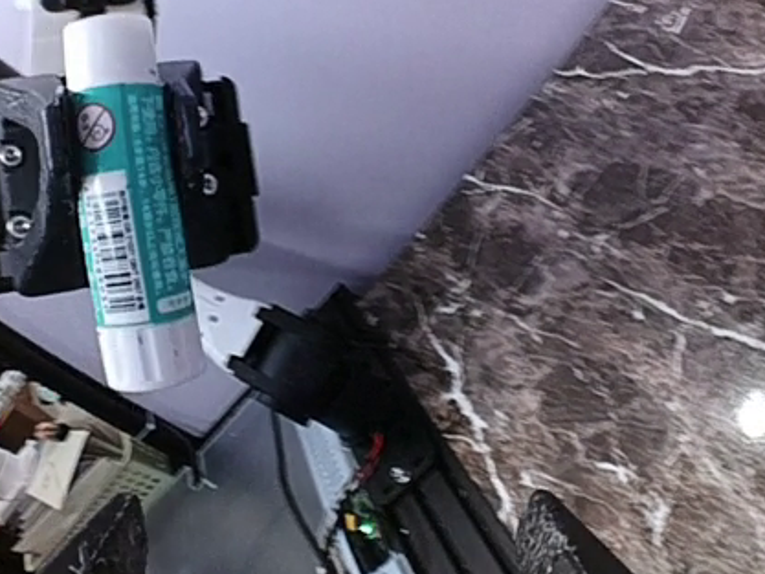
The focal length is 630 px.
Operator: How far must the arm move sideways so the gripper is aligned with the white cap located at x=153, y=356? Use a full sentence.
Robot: The side offset from the fingertips to the white cap located at x=153, y=356 works out to 1.5 in left.
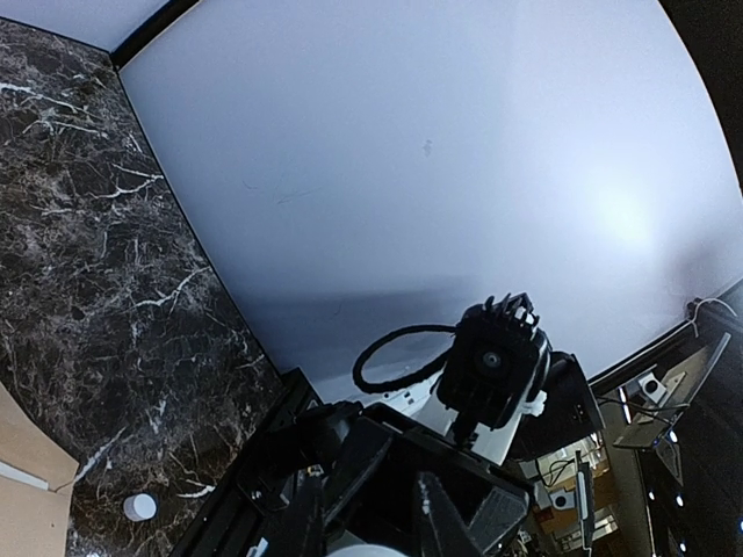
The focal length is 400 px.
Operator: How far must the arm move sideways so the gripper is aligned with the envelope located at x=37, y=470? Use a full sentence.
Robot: The side offset from the fingertips to the envelope located at x=37, y=470 works out to 10.1 in left.
